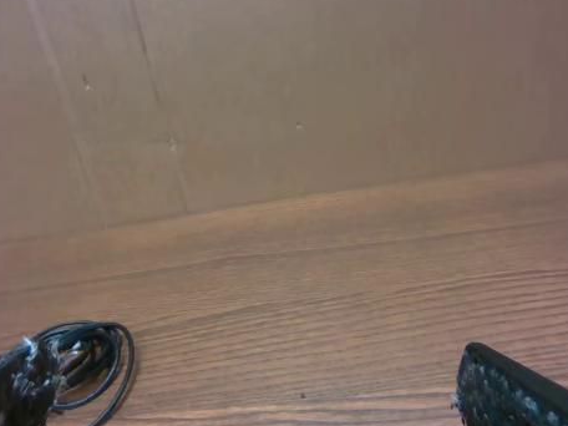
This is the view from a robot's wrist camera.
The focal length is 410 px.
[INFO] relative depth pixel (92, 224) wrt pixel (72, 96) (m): 0.087
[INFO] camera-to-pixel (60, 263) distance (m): 0.567
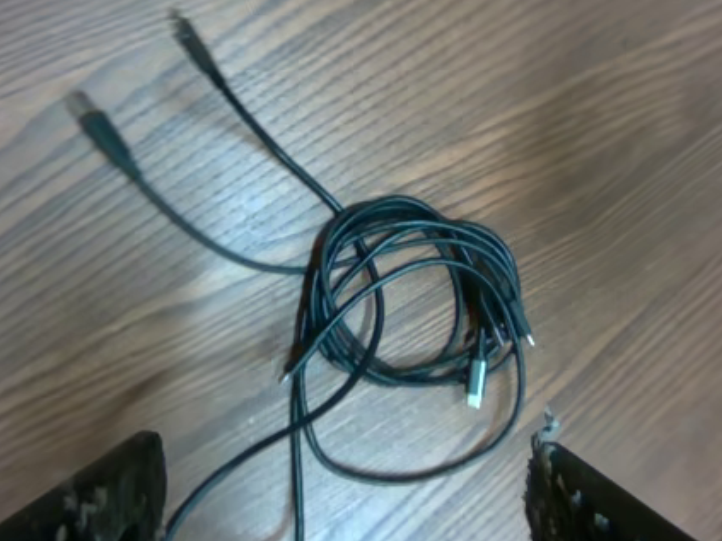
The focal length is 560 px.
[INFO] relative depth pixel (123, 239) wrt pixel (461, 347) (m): -0.060
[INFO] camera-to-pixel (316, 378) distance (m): 0.320
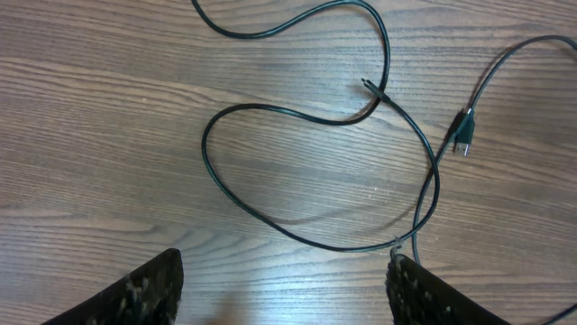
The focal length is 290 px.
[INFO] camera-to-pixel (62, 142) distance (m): 0.321
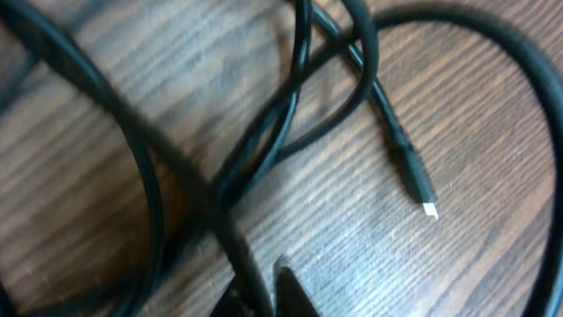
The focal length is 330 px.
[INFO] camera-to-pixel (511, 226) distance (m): 0.149
